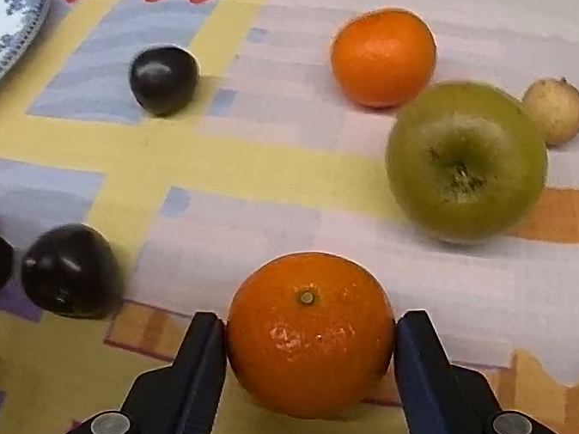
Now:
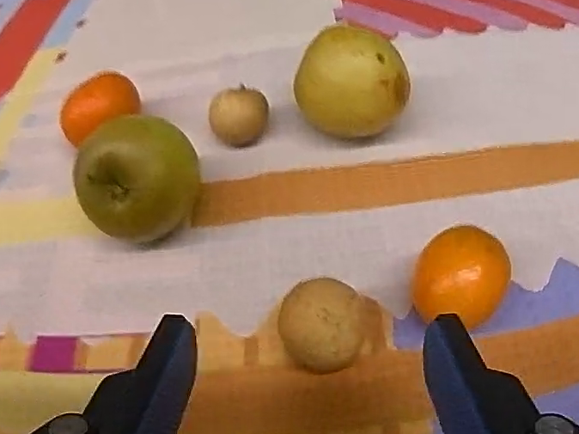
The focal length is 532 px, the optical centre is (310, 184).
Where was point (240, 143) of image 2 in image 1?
[550, 145]
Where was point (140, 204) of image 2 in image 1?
[493, 205]
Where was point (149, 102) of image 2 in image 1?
hidden
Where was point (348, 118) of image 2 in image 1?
out of view
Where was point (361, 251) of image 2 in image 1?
out of view
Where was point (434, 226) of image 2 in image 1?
out of view
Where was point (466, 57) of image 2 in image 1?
out of view
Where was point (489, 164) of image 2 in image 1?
out of view
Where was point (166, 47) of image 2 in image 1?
out of view
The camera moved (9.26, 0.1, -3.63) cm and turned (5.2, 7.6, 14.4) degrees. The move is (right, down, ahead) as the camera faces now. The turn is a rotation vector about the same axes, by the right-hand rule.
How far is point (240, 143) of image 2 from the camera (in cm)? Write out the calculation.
In image 1: (550, 145)
Lens distortion: too large to triangulate
Estimated depth ≈ 24.0 cm
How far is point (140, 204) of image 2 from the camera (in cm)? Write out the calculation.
In image 1: (493, 205)
Lens distortion: too large to triangulate
Estimated depth ≈ 18.1 cm
